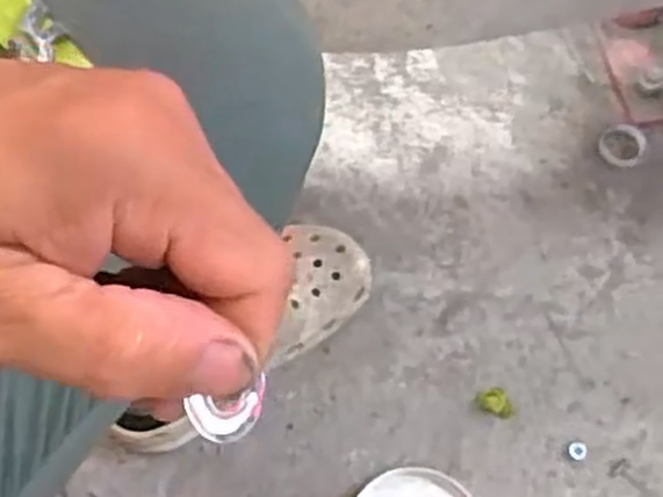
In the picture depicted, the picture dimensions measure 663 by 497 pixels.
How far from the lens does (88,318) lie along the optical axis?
174 millimetres

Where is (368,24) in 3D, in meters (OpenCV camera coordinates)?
(0.028, -0.166, 0.661)

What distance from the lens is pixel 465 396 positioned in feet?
2.447

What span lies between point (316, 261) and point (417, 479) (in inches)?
7.73

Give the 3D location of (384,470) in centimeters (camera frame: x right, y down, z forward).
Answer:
(4.3, 18.0, 71.0)

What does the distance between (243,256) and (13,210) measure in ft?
0.151

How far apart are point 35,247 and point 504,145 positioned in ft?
2.410

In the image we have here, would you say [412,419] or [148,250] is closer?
[148,250]

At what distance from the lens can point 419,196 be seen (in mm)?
835

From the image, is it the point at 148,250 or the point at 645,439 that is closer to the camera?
the point at 148,250

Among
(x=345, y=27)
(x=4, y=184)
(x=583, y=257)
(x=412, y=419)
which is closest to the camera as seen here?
(x=4, y=184)

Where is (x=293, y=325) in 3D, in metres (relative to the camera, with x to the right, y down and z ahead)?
(-0.031, 0.063, 0.718)

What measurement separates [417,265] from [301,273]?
4.75 inches

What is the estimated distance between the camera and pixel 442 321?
0.778 m

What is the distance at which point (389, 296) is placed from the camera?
2.580 ft

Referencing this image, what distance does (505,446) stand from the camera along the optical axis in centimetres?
73.1

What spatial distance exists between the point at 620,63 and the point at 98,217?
0.808m

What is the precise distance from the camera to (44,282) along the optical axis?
0.573 feet

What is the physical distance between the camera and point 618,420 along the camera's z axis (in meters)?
0.744

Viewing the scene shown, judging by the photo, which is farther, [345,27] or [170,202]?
[345,27]

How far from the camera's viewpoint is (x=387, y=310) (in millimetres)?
782

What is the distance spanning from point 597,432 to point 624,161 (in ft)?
0.866

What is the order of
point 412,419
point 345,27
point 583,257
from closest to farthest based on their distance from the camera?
point 345,27 < point 412,419 < point 583,257
